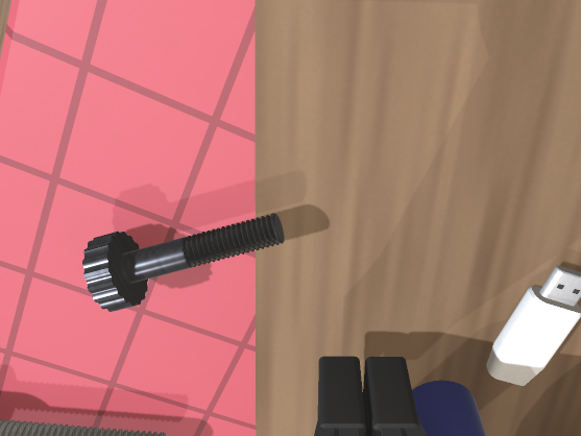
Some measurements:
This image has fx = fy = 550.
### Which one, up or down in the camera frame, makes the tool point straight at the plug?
Up.

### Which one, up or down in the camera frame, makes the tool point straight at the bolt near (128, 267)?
Up.

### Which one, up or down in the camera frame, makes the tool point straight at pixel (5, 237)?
Up.

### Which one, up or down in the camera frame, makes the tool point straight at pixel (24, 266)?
Up.

